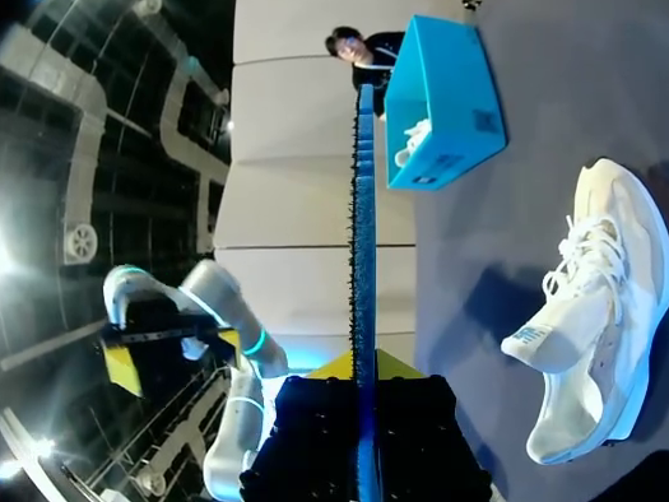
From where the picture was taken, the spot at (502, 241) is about 39.6 centimeters away.
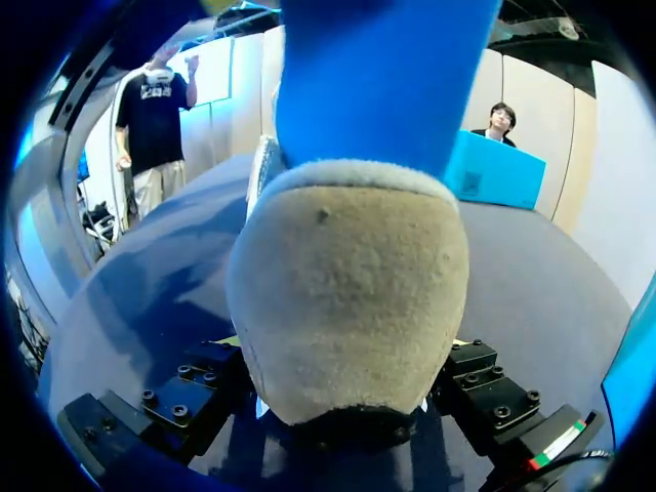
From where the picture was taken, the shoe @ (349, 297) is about 4.8 centimeters away.
